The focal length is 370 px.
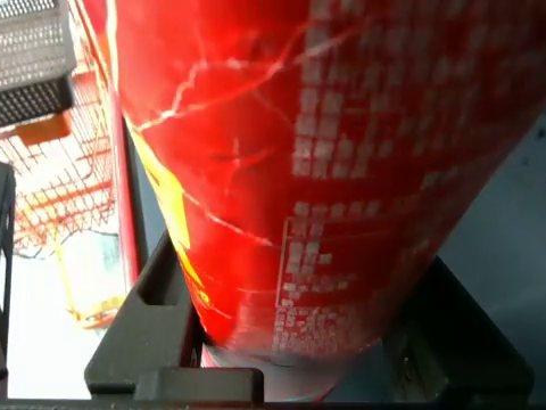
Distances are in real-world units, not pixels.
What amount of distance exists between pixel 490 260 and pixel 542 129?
0.308 feet

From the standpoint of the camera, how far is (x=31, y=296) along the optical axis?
3.929ft

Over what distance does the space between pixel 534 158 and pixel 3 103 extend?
690 millimetres

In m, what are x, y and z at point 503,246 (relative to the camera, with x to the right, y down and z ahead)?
(0.161, 0.029, 0.265)

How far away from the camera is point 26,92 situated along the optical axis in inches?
22.53

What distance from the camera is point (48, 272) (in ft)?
4.096

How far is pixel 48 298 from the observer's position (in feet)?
3.887

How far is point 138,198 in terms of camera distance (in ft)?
1.025

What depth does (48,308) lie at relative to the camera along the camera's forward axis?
116.3cm

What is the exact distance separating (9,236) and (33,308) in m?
0.917

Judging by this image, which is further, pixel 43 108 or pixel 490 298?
pixel 43 108

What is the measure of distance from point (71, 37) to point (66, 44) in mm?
24

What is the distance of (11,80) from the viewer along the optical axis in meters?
0.573

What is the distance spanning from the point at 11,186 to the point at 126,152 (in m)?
0.238

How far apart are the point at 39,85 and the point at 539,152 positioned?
2.122ft

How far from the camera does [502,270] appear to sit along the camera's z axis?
0.253m

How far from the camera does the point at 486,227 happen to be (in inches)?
10.92

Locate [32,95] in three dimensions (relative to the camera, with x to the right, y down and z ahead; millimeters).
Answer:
(-380, -174, 578)

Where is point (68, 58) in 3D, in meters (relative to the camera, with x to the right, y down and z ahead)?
(-0.339, -0.243, 0.610)
